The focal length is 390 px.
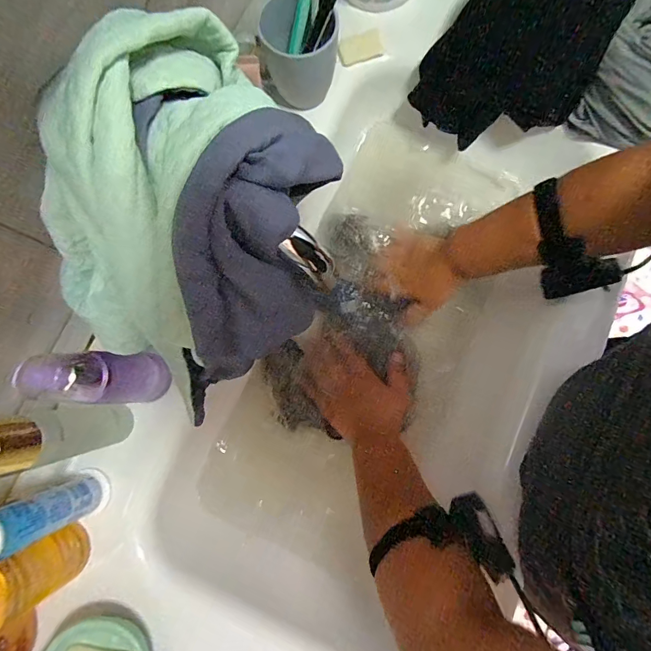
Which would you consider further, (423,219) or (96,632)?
(423,219)

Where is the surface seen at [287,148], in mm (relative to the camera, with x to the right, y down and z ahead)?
(-20, -99, 213)

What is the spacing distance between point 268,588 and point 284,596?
0.77 inches

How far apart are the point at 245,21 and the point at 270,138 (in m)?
0.372

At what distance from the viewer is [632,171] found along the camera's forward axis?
0.294m

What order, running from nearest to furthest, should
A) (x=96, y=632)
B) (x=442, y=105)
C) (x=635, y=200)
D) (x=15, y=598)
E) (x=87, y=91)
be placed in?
1. (x=87, y=91)
2. (x=635, y=200)
3. (x=15, y=598)
4. (x=96, y=632)
5. (x=442, y=105)

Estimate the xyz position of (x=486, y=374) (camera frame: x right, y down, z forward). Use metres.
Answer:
(0.196, 0.058, 0.464)

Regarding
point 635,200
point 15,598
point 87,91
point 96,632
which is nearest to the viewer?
point 87,91

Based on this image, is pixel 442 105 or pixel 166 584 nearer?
pixel 166 584

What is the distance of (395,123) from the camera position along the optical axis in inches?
20.96

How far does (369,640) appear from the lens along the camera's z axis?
42.1 cm

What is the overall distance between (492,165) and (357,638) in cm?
59.7

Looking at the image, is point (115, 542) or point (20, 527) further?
point (115, 542)

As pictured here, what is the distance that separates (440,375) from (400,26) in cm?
49.2

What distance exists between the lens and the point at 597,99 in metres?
0.409

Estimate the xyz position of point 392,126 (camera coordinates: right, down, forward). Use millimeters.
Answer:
(95, -282, 532)

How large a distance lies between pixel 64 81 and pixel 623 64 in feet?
1.615

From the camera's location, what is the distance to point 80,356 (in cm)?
30.9

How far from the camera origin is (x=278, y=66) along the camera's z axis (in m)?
0.419

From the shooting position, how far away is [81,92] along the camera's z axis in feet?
0.539

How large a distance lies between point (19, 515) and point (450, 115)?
595 mm

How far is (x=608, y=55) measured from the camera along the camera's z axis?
1.265 ft

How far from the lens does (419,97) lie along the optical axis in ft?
1.553
